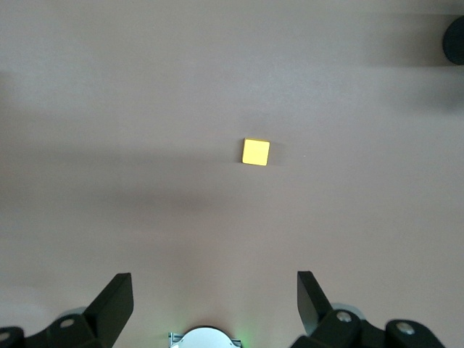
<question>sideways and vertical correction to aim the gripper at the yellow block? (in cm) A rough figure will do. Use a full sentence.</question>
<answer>The planar move that aligns the end effector with the yellow block is 6 centimetres to the right and 7 centimetres up.</answer>
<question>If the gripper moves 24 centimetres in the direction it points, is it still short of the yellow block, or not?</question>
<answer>Yes.</answer>
